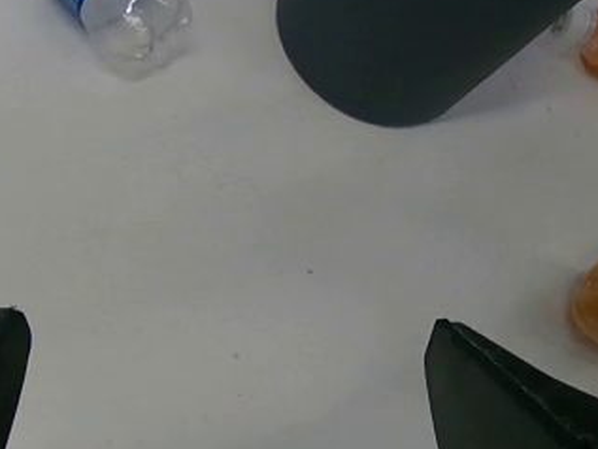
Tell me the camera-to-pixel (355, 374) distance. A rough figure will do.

Close to 18 inches.

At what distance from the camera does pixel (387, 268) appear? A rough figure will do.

19 inches from the camera.

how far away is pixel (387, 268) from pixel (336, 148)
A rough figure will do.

Best guess: 4 inches.

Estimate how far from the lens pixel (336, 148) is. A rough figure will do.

Roughly 20 inches.

